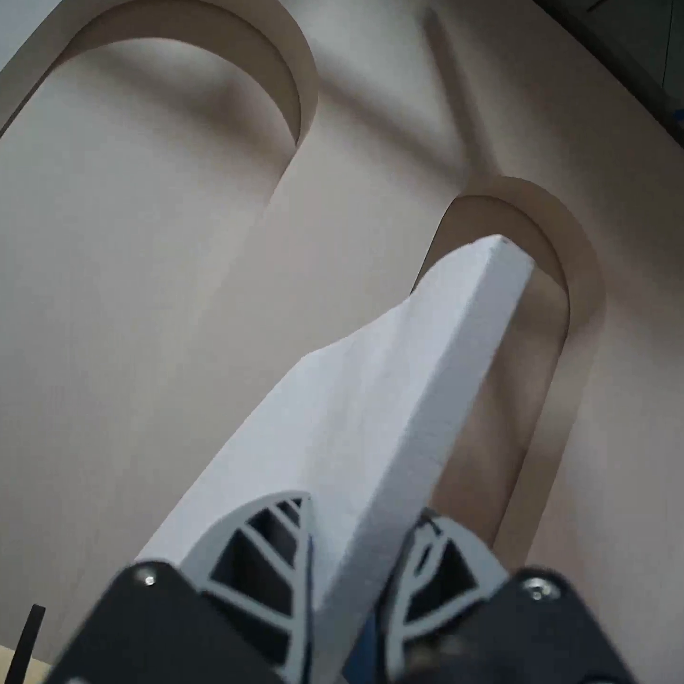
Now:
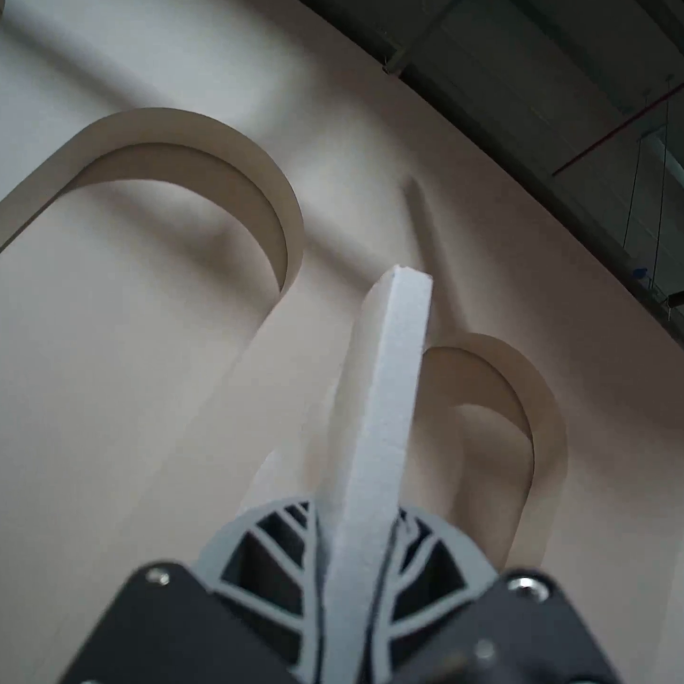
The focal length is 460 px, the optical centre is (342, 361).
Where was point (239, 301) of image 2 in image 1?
[252, 157]
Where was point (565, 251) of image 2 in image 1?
[602, 89]
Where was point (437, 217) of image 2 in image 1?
[462, 51]
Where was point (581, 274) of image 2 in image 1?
[620, 114]
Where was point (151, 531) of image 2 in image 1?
[192, 392]
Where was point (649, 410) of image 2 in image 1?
out of view
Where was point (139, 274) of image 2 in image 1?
[147, 139]
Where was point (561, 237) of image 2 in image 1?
[597, 73]
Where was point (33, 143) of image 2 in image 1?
[21, 15]
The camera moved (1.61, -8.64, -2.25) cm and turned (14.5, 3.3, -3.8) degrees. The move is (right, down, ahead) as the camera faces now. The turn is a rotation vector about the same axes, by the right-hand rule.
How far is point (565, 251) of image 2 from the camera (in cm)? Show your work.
Match in image 1: (602, 89)
Lens distortion: too large to triangulate
Depth ~ 210.4 cm
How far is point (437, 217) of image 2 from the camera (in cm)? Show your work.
Match in image 1: (462, 51)
Lens distortion: too large to triangulate
Depth ~ 179.6 cm
